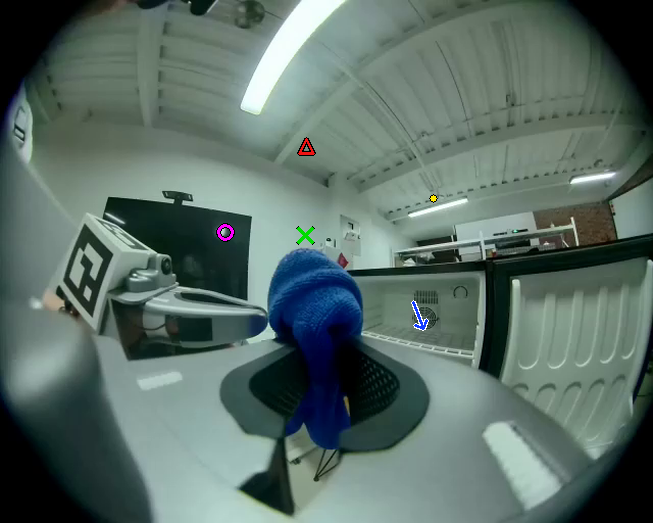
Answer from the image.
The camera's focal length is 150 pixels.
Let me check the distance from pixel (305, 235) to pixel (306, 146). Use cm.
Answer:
roughly 124 cm
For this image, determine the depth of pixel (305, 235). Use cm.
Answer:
roughly 207 cm
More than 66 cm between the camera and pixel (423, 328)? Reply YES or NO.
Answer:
NO
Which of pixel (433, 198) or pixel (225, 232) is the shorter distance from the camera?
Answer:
pixel (225, 232)
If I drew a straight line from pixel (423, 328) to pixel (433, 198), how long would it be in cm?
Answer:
roughly 354 cm
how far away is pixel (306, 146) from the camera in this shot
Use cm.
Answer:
roughly 182 cm
